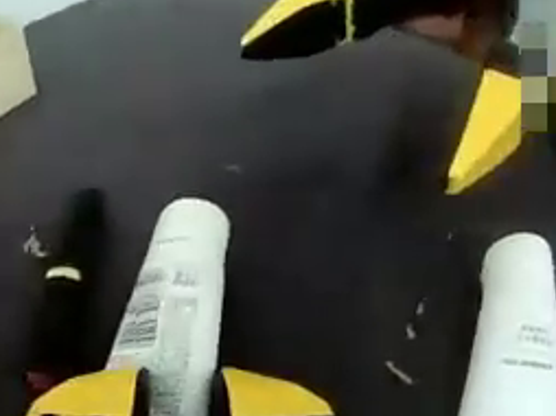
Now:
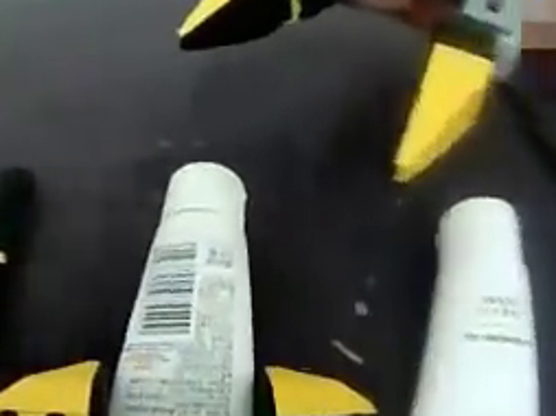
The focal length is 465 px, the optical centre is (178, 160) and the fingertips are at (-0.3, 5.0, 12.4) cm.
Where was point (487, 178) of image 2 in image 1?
[529, 214]
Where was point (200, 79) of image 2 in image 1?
[256, 103]
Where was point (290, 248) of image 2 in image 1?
[341, 273]
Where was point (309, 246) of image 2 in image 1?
[363, 272]
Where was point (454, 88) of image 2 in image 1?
[501, 118]
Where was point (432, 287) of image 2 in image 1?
[477, 317]
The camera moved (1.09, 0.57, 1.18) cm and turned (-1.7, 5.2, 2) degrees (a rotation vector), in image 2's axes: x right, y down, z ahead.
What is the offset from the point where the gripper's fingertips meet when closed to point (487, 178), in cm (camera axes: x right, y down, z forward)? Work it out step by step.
Same point in image 1: (529, 214)
Lens distortion: too large to triangulate
Depth ≈ 17.5 cm
Right of the camera ≈ 13.8 cm
Down from the camera ≈ 0.8 cm
Offset = (right, down, depth) - fingertips = (13.8, 0.8, 17.5) - (-0.3, 5.0, 12.4) = (14.1, -4.2, 5.1) cm
If I closed now, would that point be between the fingertips? no
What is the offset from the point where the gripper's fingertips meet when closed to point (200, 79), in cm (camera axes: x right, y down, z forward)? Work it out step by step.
Same point in image 1: (256, 103)
Lens distortion: too large to triangulate
Depth ≈ 28.2 cm
Right of the camera = (x - centre x) · depth / focal length = (200 - 178) · 28.2 / 465 = 1.3 cm
Down from the camera = (y - centre y) · depth / focal length = (79 - 160) · 28.2 / 465 = -4.9 cm
Offset = (right, down, depth) - fingertips = (1.3, -4.9, 28.2) - (-0.3, 5.0, 12.4) = (1.6, -9.9, 15.8) cm
If I closed now, would that point be between the fingertips? no
